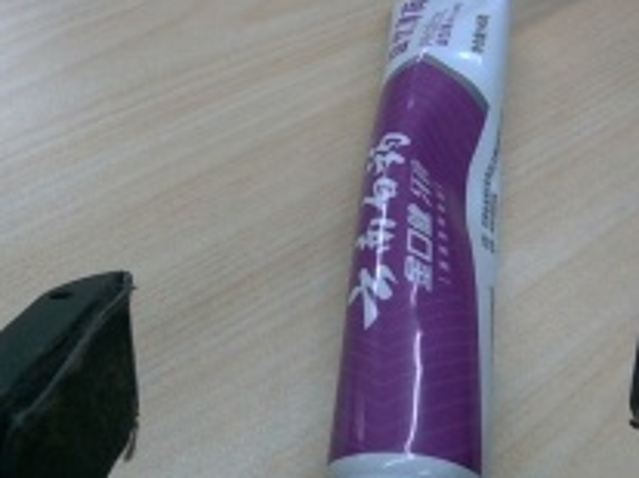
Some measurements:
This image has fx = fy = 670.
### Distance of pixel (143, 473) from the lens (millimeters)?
Somewhere near 137 millimeters.

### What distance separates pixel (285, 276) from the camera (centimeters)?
Its depth is about 16.8 centimeters.

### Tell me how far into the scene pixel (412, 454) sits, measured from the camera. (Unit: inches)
Around 4.5 inches.

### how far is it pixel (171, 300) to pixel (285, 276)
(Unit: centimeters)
They're about 2.8 centimeters apart.

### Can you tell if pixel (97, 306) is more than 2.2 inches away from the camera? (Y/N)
Y.

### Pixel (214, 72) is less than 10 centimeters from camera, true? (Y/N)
N.

